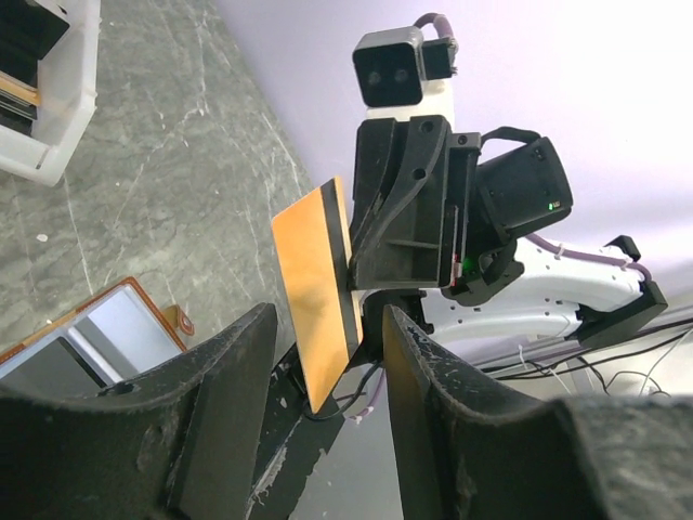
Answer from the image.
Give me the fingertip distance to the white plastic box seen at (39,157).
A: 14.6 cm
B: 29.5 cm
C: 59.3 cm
B
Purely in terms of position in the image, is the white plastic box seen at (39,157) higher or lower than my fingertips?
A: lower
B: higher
B
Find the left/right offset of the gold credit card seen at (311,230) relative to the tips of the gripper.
1.4 cm to the left.
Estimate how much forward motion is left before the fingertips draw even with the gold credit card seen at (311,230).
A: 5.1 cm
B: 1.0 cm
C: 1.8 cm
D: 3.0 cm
D
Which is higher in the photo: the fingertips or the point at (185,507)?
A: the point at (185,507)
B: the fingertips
B
